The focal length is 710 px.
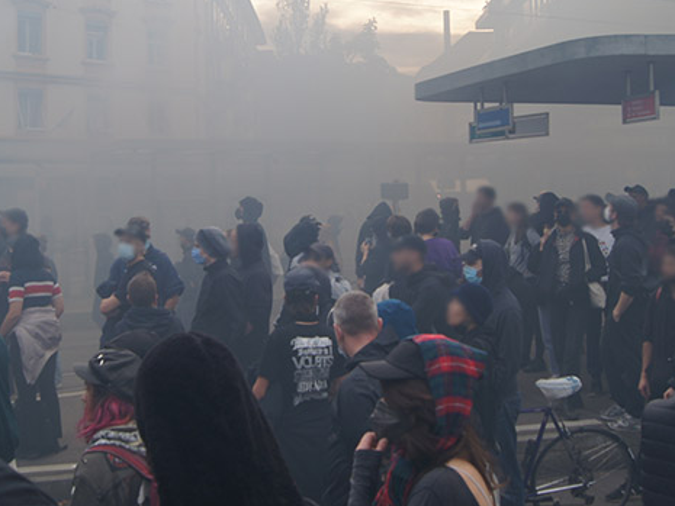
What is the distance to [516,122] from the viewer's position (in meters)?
8.85

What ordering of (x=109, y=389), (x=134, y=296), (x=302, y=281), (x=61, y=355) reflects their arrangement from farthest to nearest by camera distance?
(x=61, y=355)
(x=134, y=296)
(x=302, y=281)
(x=109, y=389)

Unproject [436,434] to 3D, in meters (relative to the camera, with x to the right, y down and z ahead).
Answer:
(0.29, 0.53, 2.07)

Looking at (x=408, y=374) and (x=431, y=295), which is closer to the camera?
(x=408, y=374)

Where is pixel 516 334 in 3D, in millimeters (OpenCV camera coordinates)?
(1155, 526, 4588)

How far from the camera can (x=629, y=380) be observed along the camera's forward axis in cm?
641

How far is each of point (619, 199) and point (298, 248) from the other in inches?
126

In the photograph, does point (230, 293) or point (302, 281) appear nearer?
point (302, 281)

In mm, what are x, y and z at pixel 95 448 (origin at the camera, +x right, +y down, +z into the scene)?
(-840, 679, 2469)

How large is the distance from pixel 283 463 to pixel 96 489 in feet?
4.18

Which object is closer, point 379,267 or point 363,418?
point 363,418

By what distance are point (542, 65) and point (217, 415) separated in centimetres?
646

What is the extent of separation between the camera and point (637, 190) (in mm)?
8836

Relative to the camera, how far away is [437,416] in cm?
208

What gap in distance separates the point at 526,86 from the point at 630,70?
130 cm

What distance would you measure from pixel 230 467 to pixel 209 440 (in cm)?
6

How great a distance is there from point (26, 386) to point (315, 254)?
2.79 metres

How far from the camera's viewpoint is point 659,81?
7.96 m

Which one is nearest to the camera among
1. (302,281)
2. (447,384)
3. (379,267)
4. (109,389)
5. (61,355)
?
(447,384)

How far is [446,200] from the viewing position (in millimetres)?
10273

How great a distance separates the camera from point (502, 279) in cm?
510

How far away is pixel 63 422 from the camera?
24.1 ft

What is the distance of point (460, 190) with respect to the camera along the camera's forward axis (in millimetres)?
26716
